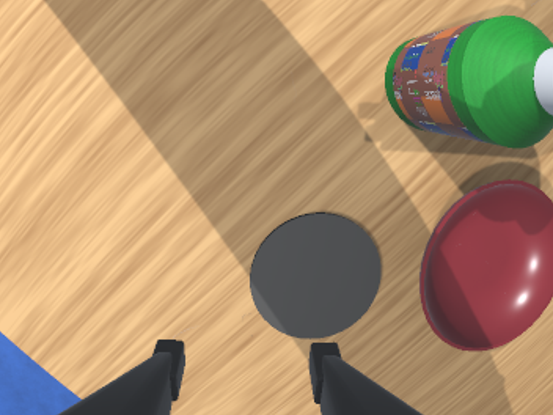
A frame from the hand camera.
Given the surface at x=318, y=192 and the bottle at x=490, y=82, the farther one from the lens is the surface at x=318, y=192.
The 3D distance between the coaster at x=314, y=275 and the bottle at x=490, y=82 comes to 17.9 cm.
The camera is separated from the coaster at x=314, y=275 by 31.1 cm.
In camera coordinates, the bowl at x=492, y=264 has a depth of 32.9 cm.
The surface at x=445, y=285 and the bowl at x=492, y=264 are 4.4 cm apart.
